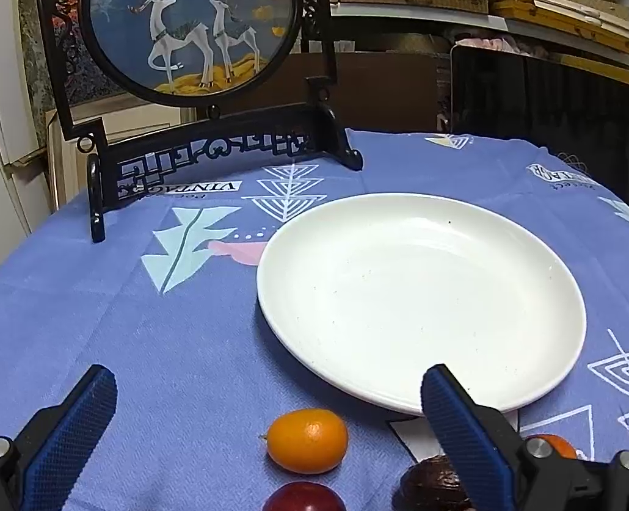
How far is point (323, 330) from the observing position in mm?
254

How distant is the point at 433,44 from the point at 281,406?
51.54 inches

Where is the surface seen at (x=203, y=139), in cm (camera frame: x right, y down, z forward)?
(-15.0, -16.1, 48.3)

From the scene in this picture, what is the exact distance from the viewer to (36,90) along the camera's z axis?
107.9cm

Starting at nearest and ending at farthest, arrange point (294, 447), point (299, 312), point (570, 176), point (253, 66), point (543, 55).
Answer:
point (294, 447)
point (299, 312)
point (253, 66)
point (570, 176)
point (543, 55)

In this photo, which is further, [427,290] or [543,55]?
[543,55]

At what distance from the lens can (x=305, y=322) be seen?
0.835 feet

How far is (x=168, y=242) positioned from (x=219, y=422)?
233 millimetres

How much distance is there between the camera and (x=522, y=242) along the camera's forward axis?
1.020 ft

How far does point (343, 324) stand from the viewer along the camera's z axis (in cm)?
26.0

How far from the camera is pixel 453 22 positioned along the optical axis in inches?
41.16

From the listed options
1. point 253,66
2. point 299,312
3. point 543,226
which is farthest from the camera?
point 253,66

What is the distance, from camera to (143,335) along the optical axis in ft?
0.85

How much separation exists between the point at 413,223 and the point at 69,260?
37.1cm

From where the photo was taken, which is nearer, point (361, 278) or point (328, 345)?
point (328, 345)

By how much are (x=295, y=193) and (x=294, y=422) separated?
1.138 ft

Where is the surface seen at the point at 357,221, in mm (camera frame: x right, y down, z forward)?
(41, -33, 357)

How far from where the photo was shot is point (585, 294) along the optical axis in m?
0.28

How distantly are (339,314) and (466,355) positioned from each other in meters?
0.10

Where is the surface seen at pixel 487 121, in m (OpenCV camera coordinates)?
(0.586, -0.442, 1.107)

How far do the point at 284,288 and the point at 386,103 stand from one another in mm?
1077

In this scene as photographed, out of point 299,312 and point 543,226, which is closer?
point 299,312

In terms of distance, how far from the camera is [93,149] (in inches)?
15.54
